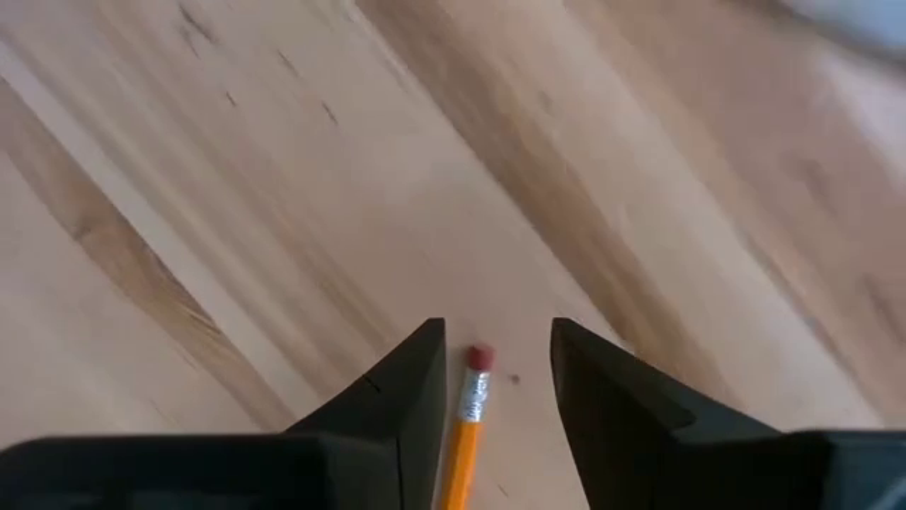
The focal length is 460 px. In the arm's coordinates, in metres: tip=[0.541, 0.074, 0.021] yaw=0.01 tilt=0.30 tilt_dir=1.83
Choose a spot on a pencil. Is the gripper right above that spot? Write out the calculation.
Pencil: pixel (463, 441)
Going straight down, the gripper lands at: (504, 320)
Offset right in the picture ≈ -0.011 m
Offset up in the picture ≈ -0.034 m
Picture right, in the arm's axes = (cos(yaw), sin(yaw)) = (cos(0.01), sin(0.01)) = (1.000, 0.010)
Picture up, in the arm's axes = (-sin(yaw), cos(yaw)) = (-0.010, 1.000)
Move = offset right × picture right + offset up × picture up = -0.011 × (1.000, 0.010) + (-0.034) × (-0.010, 1.000) = (-0.011, -0.034) m
Target = tip + move = (0.541, 0.074) + (-0.011, -0.034) = (0.530, 0.040) m
Distance to move = √((-0.011)² + (-0.034)²) = 0.036 m
Lined up (within 0.02 m)? 0.036 ≥ 0.02, so no
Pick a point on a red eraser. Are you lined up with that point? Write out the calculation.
Red eraser: pixel (479, 361)
Going straight down, the gripper lands at: (504, 320)
Offset right in the picture ≈ -0.007 m
Offset up in the picture ≈ -0.011 m
Picture right, in the arm's axes = (cos(yaw), sin(yaw)) = (cos(0.01), sin(0.01)) = (1.000, 0.010)
Picture up, in the arm's axes = (-sin(yaw), cos(yaw)) = (-0.010, 1.000)
Move = offset right × picture right + offset up × picture up = -0.007 × (1.000, 0.010) + (-0.011) × (-0.010, 1.000) = (-0.007, -0.011) m
Target = tip + move = (0.541, 0.074) + (-0.007, -0.011) = (0.534, 0.063) m
Distance to move = √((-0.007)² + (-0.011)²) = 0.013 m
Lined up (within 0.02 m)? 0.013 < 0.02, so yes
